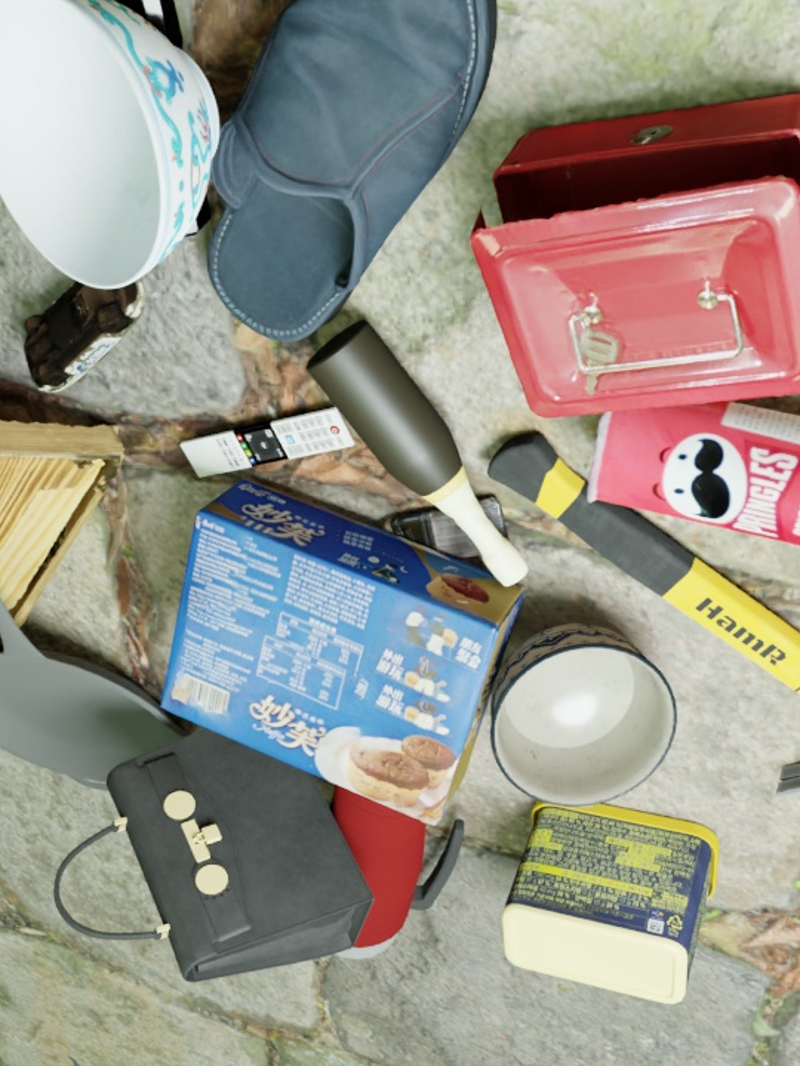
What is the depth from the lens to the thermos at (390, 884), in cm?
103.7
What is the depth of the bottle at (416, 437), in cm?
81.2
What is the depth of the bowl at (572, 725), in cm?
85.5
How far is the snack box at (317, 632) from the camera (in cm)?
88.0
